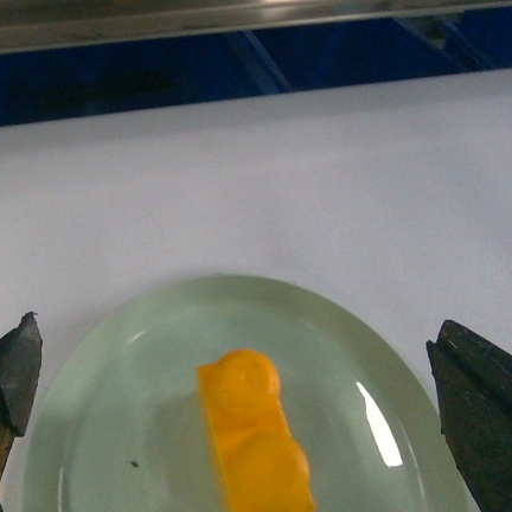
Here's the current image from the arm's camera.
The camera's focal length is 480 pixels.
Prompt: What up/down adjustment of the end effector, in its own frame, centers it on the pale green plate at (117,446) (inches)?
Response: down by 4.7

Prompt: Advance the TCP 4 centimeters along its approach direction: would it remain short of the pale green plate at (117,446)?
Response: Yes.

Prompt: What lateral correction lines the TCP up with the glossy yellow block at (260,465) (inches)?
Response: right by 0.6

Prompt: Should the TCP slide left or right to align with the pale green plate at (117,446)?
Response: left

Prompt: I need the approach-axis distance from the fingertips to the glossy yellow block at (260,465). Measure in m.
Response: 0.026

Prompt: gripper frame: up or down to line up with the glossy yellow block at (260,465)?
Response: down

